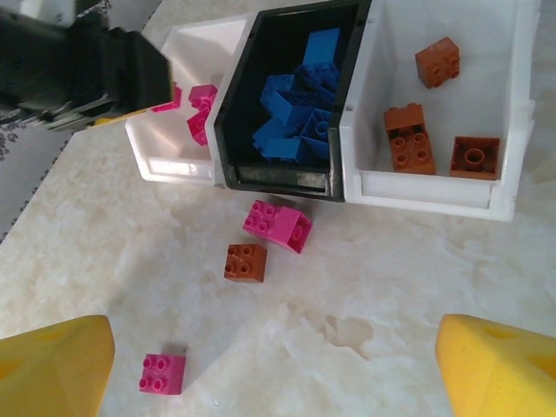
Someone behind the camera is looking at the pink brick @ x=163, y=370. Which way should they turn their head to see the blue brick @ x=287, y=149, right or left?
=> right
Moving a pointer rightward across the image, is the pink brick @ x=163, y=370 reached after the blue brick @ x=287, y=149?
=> no
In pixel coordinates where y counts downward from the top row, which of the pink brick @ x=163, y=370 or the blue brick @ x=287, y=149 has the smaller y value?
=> the blue brick
